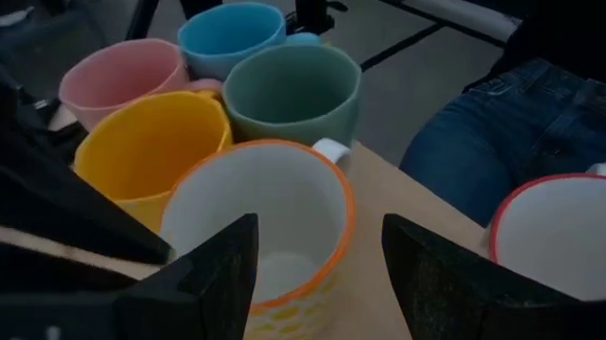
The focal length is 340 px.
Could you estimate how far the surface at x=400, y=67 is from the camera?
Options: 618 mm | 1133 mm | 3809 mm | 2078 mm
2078 mm
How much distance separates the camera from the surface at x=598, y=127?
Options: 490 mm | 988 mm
490 mm
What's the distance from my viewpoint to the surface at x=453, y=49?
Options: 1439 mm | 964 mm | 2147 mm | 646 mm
2147 mm
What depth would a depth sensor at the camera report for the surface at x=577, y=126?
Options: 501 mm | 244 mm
501 mm
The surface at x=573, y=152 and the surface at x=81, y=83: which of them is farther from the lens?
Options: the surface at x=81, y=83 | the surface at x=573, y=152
the surface at x=573, y=152
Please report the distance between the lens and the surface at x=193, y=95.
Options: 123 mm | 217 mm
217 mm
